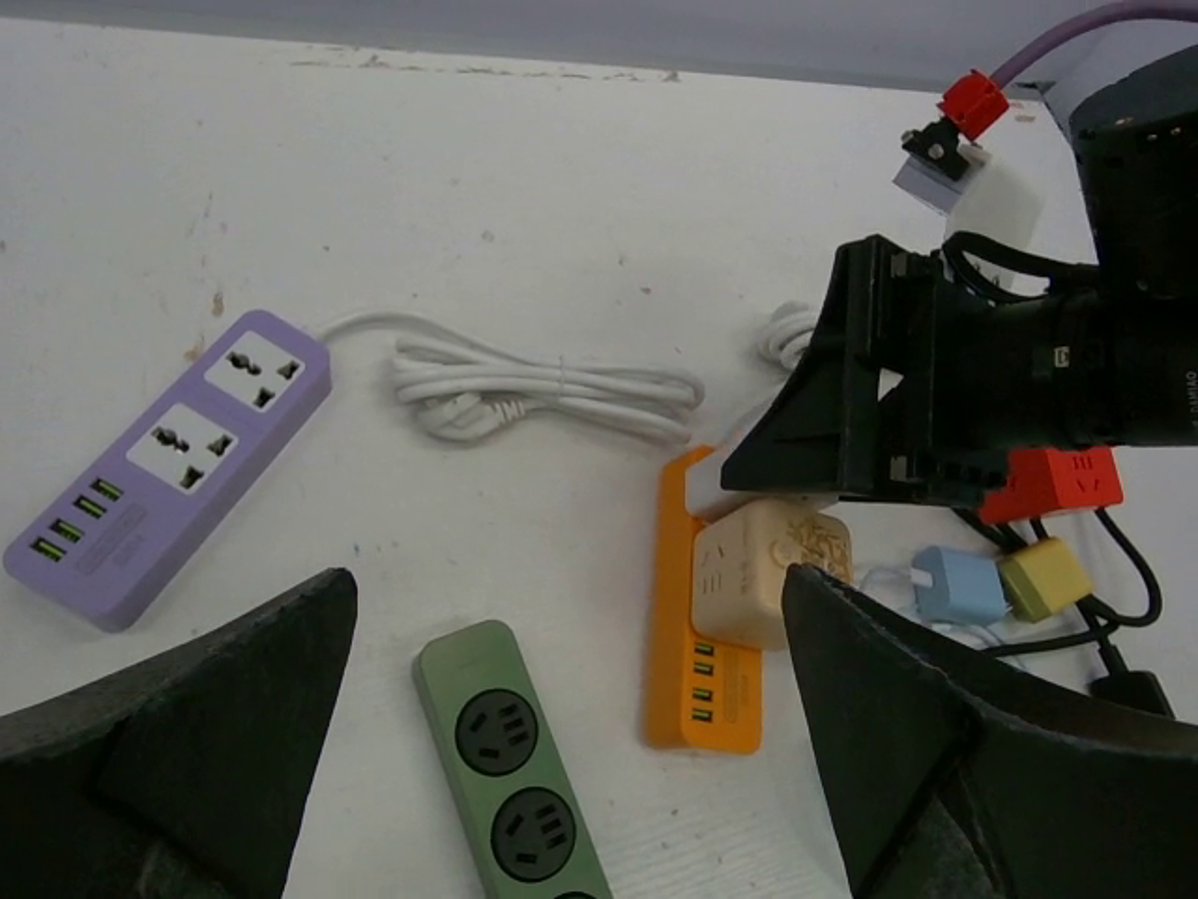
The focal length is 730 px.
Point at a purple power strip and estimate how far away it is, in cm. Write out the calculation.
Position in the image: (115, 538)
Opposite edges: (55, 600), (313, 342)
Apparent size = √((313 - 55)² + (600 - 342)²) = 365 px
Real size ≈ 15.6 cm
Distance = focal length · real size / apparent size = 730 · 15.6 / 365 = 31.2 cm
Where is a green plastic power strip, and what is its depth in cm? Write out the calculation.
Position in the image: (517, 804)
Opposite edges: (453, 793), (559, 755)
Apparent size = √((559 - 453)² + (793 - 755)²) = 113 px
Real size ≈ 4.8 cm
Distance = focal length · real size / apparent size = 730 · 4.8 / 113 = 31.0 cm
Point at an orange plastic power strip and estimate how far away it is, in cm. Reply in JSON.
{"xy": [701, 682], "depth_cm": 35.2}
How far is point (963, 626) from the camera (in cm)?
45.4
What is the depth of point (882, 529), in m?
0.470
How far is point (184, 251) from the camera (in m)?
0.394
